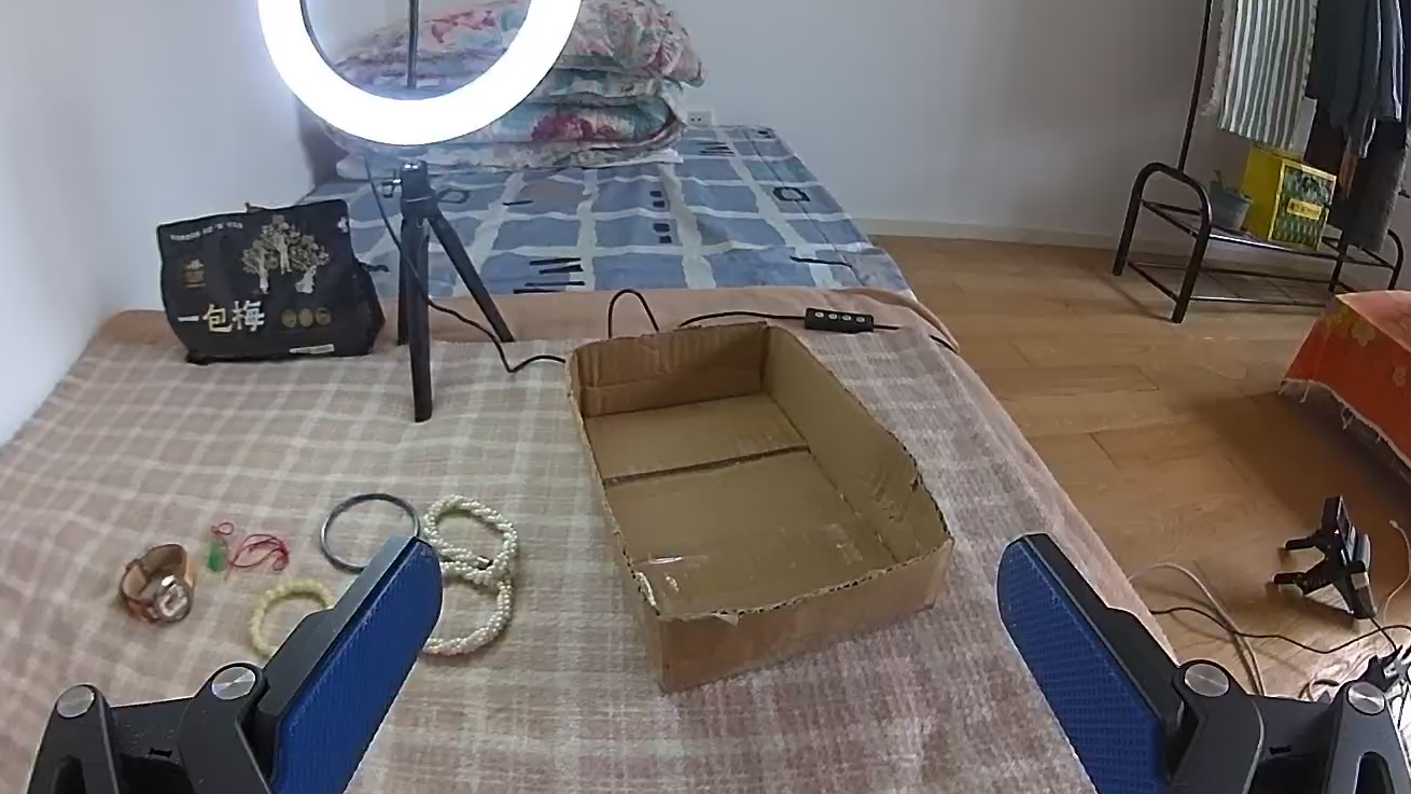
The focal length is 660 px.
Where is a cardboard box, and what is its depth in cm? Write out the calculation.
Position in the image: (778, 524)
Opposite edges: (614, 524), (893, 435)
Span in pixels = sqrt((893 - 614)**2 + (524 - 435)**2) = 293 px
Physical span ~ 18.4 cm
Depth = focal length * physical span / span in pixels = 660 * 18.4 / 293 = 41.4 cm
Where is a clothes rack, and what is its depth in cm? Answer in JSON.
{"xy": [1209, 232], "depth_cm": 137.2}
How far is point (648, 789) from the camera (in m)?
0.25
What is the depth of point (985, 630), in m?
0.34
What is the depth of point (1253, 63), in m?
1.27
